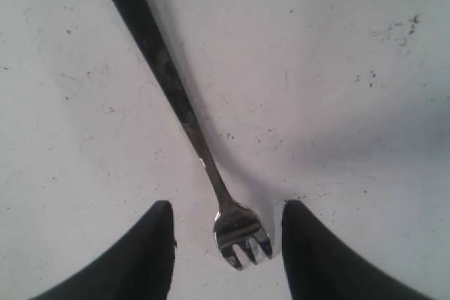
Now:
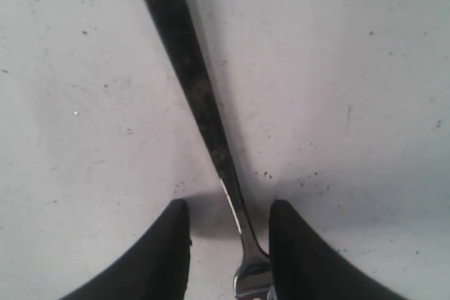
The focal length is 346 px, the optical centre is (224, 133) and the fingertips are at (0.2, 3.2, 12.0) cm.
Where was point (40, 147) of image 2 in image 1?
[38, 130]
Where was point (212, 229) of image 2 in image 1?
[190, 189]
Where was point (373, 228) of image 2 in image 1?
[324, 173]
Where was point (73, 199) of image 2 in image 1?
[69, 174]
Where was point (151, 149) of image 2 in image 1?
[131, 123]
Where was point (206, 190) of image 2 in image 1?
[181, 154]
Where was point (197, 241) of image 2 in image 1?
[179, 203]
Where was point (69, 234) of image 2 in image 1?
[68, 208]
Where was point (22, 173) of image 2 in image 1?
[24, 155]
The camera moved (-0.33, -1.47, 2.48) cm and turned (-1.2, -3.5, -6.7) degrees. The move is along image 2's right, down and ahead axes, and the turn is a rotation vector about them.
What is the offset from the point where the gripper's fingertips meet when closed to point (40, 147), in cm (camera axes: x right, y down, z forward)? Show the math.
Match in image 1: (38, 130)
Lens distortion: small
Without the rotation = (38, 130) rotated by (1.2, 3.5, 6.7) degrees = (66, 103)
Disparity in y = 103 - 147 = -44 px
Pixels from centre = 103 - 133 = -30 px
Depth = (focal length * move down - pixels from centre * move ahead) / disparity = (346 * (-1.47) - (-30) * 2.48) / (-44) = (-508.62 - (-74.4)) / (-44) = -434.22 / (-44) = 9.9 cm
Right of the camera = (x - centre x) * depth / focal length = (40 - 224) * 9.9 / 346 = -5.3 cm
Down from the camera = (y - centre y) * depth / focal length = (147 - 133) * 9.9 / 346 = 0.4 cm
Offset = (right, down, depth) - fingertips = (-5.3, 0.4, 9.9) - (0.2, 3.2, 12.0) = (-5.5, -2.8, -2.1) cm
Would closing now pinch that exact spot? no
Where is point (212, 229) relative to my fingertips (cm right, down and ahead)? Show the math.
Match in image 1: (190, 189)
Lens distortion: small
Without the rotation = (190, 189) rotated by (1.2, 3.5, 6.7) degrees = (205, 178)
Disparity in y = 178 - 229 = -51 px
Pixels from centre = 178 - 133 = 45 px
Depth = (focal length * move down - pixels from centre * move ahead) / disparity = (346 * (-1.47) - 45 * 2.48) / (-51) = (-508.62 - 111.6) / (-51) = -620.22 / (-51) = 12.2 cm
Right of the camera = (x - centre x) * depth / focal length = (212 - 224) * 12.2 / 346 = -0.4 cm
Down from the camera = (y - centre y) * depth / focal length = (229 - 133) * 12.2 / 346 = 3.4 cm
Offset = (right, down, depth) - fingertips = (-0.4, 3.4, 12.2) - (0.2, 3.2, 12.0) = (-0.6, 0.2, 0.2) cm
Would closing now pinch that exact spot? yes
